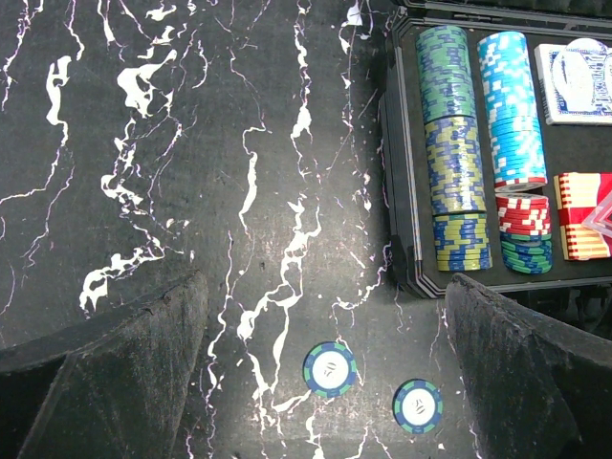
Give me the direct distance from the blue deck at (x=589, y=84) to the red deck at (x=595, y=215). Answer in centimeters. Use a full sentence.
Going straight from the blue deck at (x=589, y=84) to the red deck at (x=595, y=215) covers 10.7 centimetres.
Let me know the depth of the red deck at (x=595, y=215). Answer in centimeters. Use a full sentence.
In camera coordinates, the red deck at (x=595, y=215) has a depth of 28.8 centimetres.
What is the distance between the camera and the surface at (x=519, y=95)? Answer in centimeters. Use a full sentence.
In this image, the depth of the surface at (x=519, y=95) is roughly 28.9 centimetres.
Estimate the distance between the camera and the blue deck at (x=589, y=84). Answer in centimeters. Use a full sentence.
Measured from the camera, the blue deck at (x=589, y=84) is 31.0 centimetres away.
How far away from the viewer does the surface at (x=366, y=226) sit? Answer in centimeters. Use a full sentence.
The distance between the camera and the surface at (x=366, y=226) comes out to 32.8 centimetres.
